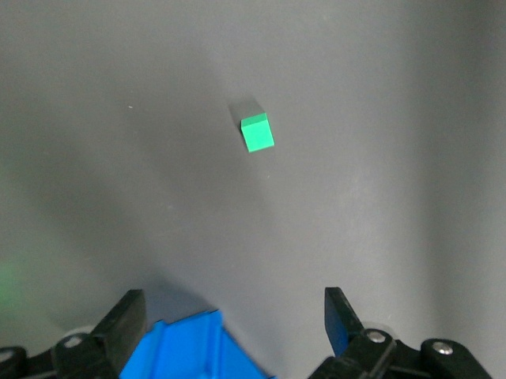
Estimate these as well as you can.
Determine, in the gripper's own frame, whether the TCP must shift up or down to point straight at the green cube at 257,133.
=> up
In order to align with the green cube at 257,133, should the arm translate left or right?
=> right
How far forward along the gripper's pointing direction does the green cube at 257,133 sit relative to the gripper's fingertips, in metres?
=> 0.24 metres
